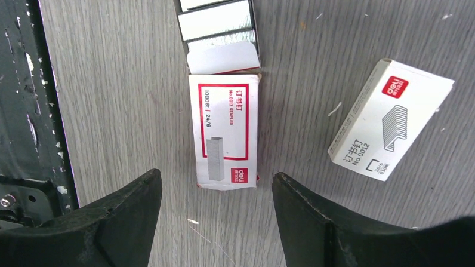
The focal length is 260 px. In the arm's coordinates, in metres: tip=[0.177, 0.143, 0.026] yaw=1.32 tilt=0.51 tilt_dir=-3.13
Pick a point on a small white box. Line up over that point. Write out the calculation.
Small white box: at (404, 92)
Spot straight below the gripper: (217, 174)
Offset right in the image: about 0.089 m
Offset up in the image: about 0.052 m
Image right, in the arm's axes = (cos(yaw), sin(yaw)) = (cos(1.32), sin(1.32)) = (0.248, 0.969)
Image up, in the arm's axes = (-sin(yaw), cos(yaw)) = (-0.969, 0.248)
Move = offset right * image right + offset up * image up = 0.089 * (0.248, 0.969) + 0.052 * (-0.969, 0.248) = (-0.028, 0.099) m
Target = tip + move = (0.177, 0.143) + (-0.028, 0.099) = (0.149, 0.242) m
Distance to move = sqrt((-0.028)^2 + 0.099^2) = 0.103 m
Lined up to begin with (within 0.02 m)? 0.103 >= 0.02, so no
